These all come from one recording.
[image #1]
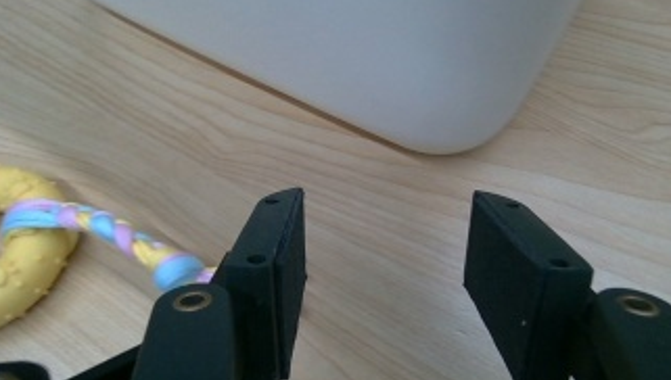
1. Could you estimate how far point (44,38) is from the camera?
246 millimetres.
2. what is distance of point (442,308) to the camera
161 millimetres.
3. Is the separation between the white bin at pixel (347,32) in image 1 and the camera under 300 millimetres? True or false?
True.
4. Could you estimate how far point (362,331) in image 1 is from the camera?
159 millimetres.
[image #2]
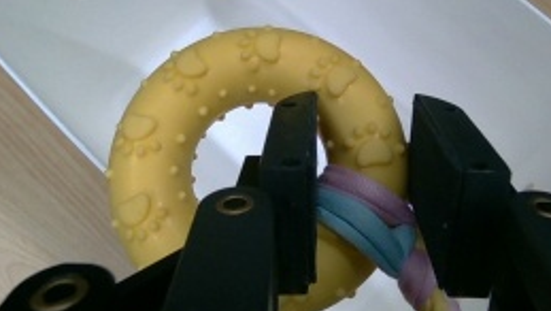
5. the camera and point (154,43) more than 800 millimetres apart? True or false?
False.
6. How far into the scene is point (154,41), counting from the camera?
337 millimetres.
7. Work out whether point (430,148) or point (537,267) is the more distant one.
Point (430,148).
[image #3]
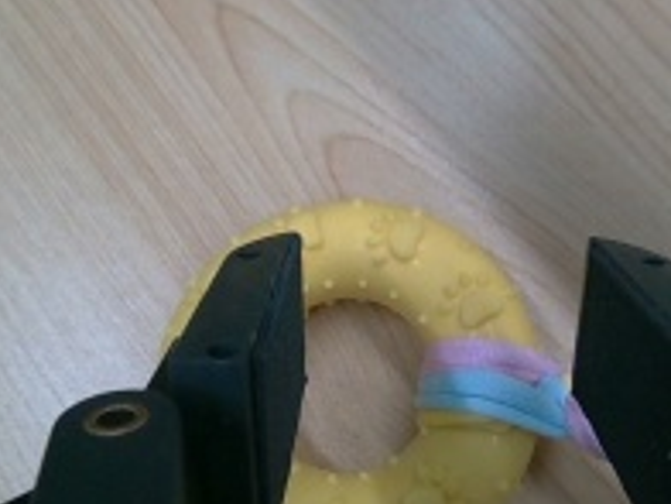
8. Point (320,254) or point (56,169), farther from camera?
Point (56,169).
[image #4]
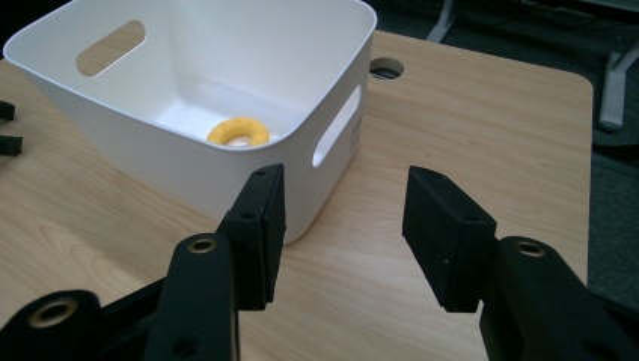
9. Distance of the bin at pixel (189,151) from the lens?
198 millimetres.
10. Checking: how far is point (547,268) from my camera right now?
63 millimetres.
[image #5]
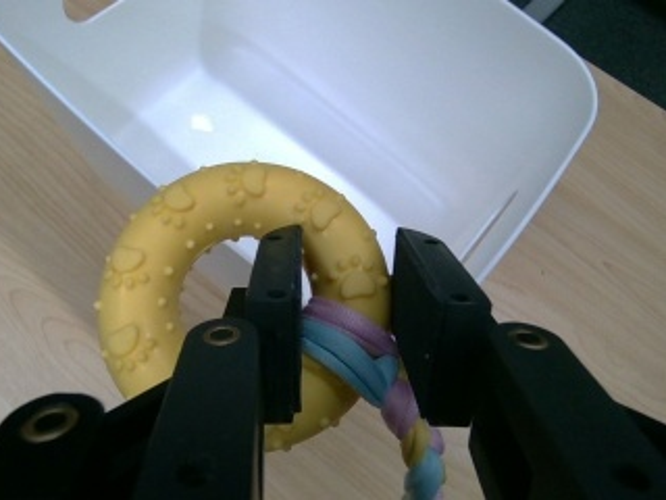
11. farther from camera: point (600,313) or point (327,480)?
Point (600,313).
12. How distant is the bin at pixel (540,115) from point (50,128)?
328 millimetres.
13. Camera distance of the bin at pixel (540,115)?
239 millimetres.
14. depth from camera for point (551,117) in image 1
197 millimetres.
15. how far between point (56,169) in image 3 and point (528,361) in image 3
113 millimetres.
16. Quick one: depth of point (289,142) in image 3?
165 millimetres.
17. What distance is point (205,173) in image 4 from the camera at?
218 millimetres.
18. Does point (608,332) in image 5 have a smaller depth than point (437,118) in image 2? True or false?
False.
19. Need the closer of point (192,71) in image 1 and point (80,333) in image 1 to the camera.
Point (80,333) in image 1.
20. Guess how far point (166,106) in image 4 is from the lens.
400 millimetres.
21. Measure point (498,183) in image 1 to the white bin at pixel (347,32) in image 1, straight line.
85 millimetres.
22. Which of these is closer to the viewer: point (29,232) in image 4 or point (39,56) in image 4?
Point (39,56) in image 4.
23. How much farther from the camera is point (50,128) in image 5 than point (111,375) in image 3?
170 millimetres.
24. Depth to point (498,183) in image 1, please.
183 millimetres.
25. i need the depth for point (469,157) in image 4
352 millimetres.
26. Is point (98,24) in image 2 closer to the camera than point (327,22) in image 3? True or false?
False.
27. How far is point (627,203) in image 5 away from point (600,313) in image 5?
101 millimetres.
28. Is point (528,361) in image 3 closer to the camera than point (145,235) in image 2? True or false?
False.
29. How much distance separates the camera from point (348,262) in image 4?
290 millimetres.
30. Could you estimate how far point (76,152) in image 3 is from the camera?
172 millimetres.
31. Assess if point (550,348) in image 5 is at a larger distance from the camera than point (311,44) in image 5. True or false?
False.
